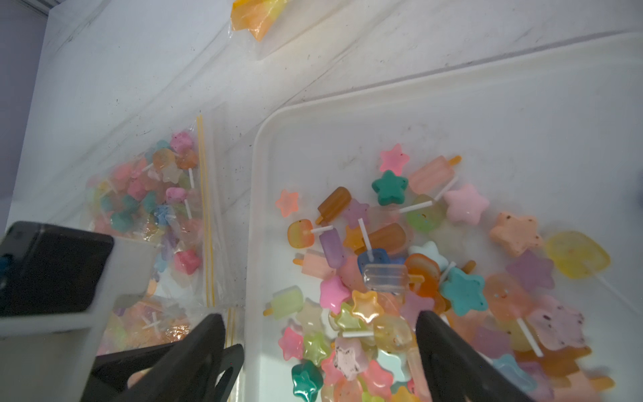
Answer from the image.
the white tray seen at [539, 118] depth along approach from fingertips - 8cm.
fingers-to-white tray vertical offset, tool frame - Up 7cm.
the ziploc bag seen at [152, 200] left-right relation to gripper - Left.
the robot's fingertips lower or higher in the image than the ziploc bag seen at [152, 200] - Lower.
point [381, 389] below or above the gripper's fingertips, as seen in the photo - Below.
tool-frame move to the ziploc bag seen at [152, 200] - Left 18cm, down 2cm, forward 15cm.
